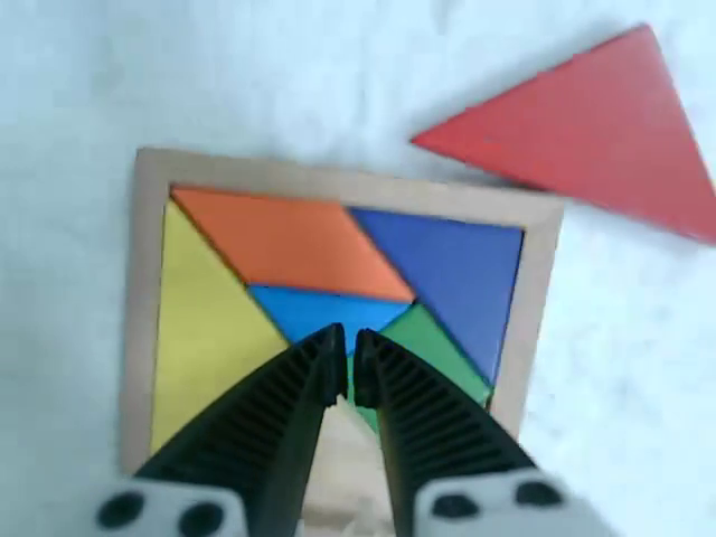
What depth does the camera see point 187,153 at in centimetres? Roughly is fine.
14
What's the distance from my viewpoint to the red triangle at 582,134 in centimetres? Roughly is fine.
14
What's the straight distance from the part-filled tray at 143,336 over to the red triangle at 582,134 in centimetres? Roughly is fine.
14
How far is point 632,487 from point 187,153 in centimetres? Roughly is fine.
18
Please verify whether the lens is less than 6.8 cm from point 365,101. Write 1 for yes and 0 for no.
0
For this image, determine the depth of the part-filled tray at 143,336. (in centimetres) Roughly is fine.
16
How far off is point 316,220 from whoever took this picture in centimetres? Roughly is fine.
15
